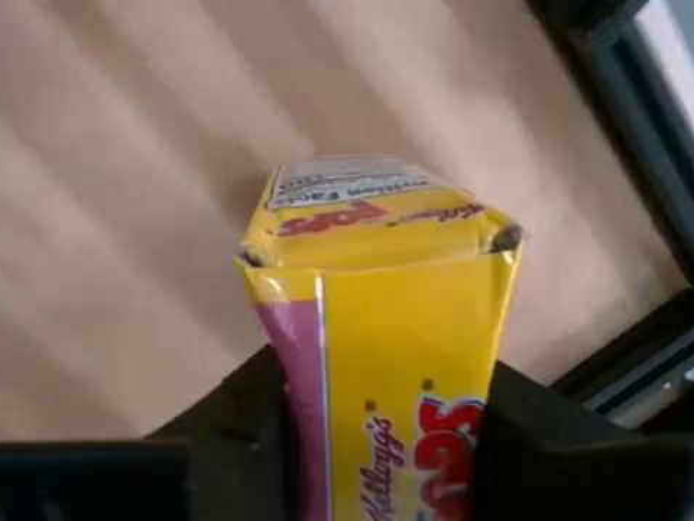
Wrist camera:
dist the spot at pixel (32, 439) to the yellow box at pixel (380, 348)? Answer: I get 22.2 cm.
What is the Euclidean distance between the spot at pixel (10, 120) and the spot at pixel (217, 170)? Answer: That's roughly 7.9 cm.
What's the distance from my viewpoint to the spot at pixel (9, 442)? Answer: About 20.8 cm.
Depth of the spot at pixel (10, 120) from the viewer? Answer: It's 17.0 cm away.
How far from the spot at pixel (9, 442) is the spot at pixel (28, 229)? Answer: Roughly 10.5 cm.
Give the depth of the yellow box at pixel (380, 348) relative to the camera. Answer: That's 6.4 cm.
Estimate how far the spot at pixel (262, 159) lies from the spot at pixel (609, 336) in the physical scene. Answer: Approximately 18.7 cm.
Who's closer to the camera, the spot at pixel (609, 336) or the spot at pixel (28, 229)? Answer: The spot at pixel (28, 229) is nearer the lens.
